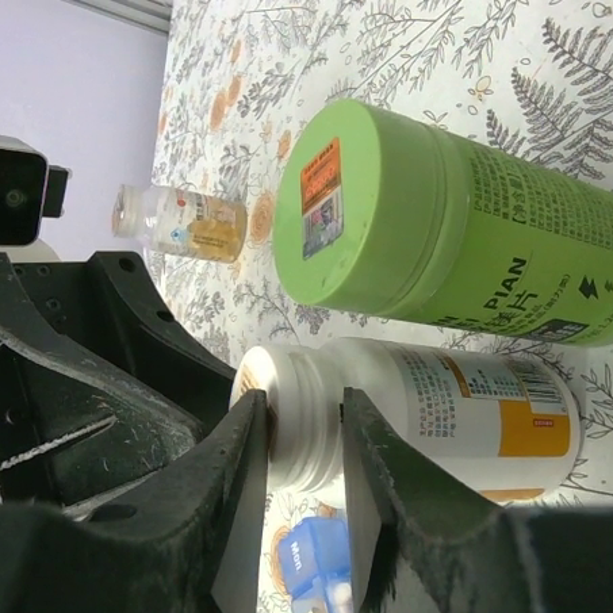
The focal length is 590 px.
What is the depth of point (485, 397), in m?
0.17
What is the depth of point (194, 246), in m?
0.45
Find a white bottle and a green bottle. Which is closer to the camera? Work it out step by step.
White bottle: pixel (481, 409), depth ≈ 17.2 cm
Green bottle: pixel (432, 233), depth ≈ 12.7 cm
Comparison: 12.7 < 17.2
Closer to the camera: green bottle
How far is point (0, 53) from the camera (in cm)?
75.9
